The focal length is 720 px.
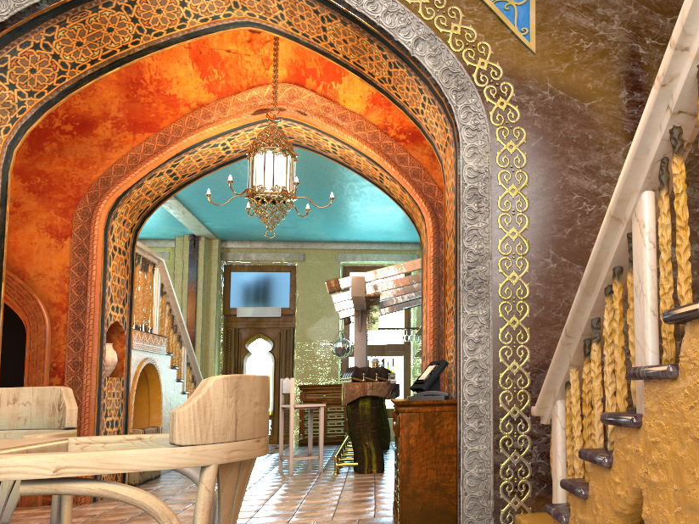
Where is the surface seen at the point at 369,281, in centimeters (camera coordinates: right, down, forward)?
(27, 26, 995)

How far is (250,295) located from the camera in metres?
16.8

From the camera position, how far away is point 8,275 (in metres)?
8.81

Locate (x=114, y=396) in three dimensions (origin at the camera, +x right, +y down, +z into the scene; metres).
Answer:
(-2.64, 1.58, 9.16)

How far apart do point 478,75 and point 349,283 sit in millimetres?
4676

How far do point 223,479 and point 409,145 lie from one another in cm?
743

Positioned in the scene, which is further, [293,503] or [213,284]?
[213,284]

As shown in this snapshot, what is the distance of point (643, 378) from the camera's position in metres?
2.55

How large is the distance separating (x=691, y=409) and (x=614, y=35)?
440cm

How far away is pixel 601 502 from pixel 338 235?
1308 cm

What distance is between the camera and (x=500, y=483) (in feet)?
17.0

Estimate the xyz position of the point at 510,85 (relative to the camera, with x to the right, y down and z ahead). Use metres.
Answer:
(1.23, -1.40, 5.70)

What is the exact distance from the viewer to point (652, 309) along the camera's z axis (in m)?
2.75

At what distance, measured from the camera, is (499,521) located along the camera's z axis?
5121 millimetres

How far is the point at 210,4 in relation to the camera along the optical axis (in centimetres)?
657

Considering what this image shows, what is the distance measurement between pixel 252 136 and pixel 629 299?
23.6ft

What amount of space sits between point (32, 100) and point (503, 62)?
379 cm

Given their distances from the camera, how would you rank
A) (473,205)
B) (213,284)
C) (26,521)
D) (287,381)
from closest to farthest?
(473,205), (26,521), (287,381), (213,284)

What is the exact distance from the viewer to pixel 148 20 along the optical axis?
653cm

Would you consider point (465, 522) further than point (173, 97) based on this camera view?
No

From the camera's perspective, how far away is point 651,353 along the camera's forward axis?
2718 millimetres

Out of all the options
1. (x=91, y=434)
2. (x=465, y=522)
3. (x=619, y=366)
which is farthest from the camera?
(x=91, y=434)

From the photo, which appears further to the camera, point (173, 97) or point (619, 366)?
point (173, 97)
